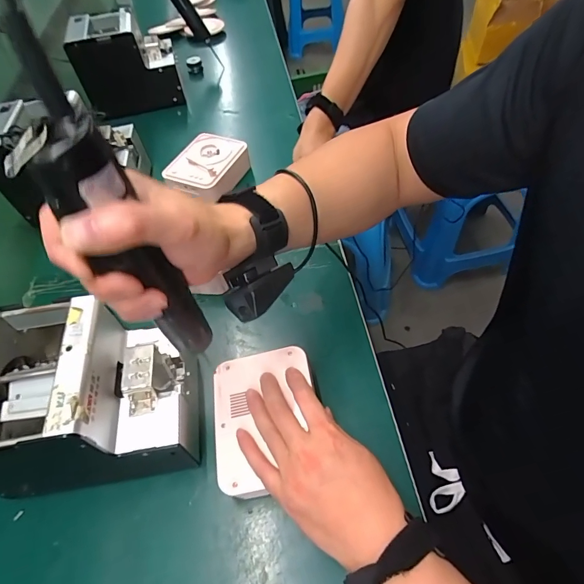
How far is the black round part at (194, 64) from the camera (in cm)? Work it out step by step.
Edges: (194, 55), (194, 74)
Real span ≈ 4.5 cm
Apparent span = 74 - 55 = 19 px
Focal length ≈ 380 px
Depth = focal length * real span / apparent span = 380 * 4.5 / 19 = 90.0 cm
